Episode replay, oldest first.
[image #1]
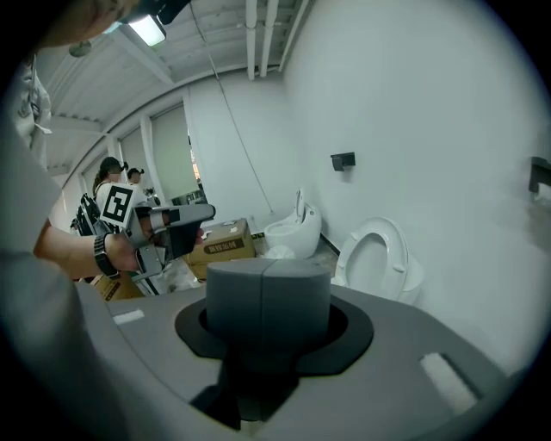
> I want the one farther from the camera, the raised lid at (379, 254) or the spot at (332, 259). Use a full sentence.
When the raised lid at (379, 254) and the spot at (332, 259) are compared by camera distance, the farther is the spot at (332, 259).
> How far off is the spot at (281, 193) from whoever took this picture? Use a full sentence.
From the viewpoint of this photo, the spot at (281, 193) is 205 centimeters away.
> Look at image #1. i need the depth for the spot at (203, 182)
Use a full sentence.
From the lens, the spot at (203, 182) is about 188 centimeters away.
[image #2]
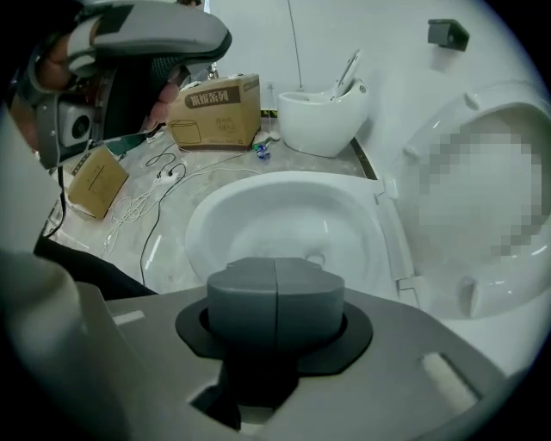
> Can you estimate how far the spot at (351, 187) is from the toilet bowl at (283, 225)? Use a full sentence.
The spot at (351, 187) lies at a distance from the toilet bowl at (283, 225) of about 22 centimeters.
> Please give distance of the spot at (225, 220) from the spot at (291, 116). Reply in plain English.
Straight-line distance, the spot at (225, 220) to the spot at (291, 116): 90 centimeters.
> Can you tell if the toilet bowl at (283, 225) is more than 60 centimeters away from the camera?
No.
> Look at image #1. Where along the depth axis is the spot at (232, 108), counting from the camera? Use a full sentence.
Along the camera's viewing axis, the spot at (232, 108) is 157 centimeters out.
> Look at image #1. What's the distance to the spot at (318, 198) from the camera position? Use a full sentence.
The camera is separated from the spot at (318, 198) by 163 centimeters.
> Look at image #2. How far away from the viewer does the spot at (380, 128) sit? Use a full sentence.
The distance from the camera to the spot at (380, 128) is 69 centimeters.
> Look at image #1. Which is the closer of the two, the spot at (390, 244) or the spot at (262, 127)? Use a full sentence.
Checking the spot at (390, 244) against the spot at (262, 127), the one with less depth is the spot at (390, 244).
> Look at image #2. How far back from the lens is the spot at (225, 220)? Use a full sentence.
Seen from the camera, the spot at (225, 220) lies at a depth of 30 centimeters.
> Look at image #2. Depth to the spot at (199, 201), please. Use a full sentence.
Looking through the camera, the spot at (199, 201) is about 77 centimeters away.
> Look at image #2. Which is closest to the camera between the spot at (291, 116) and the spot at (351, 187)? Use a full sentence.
Of the two, the spot at (291, 116) and the spot at (351, 187), the one nearest the camera is the spot at (351, 187).
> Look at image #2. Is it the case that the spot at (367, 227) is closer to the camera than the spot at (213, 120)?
Yes.
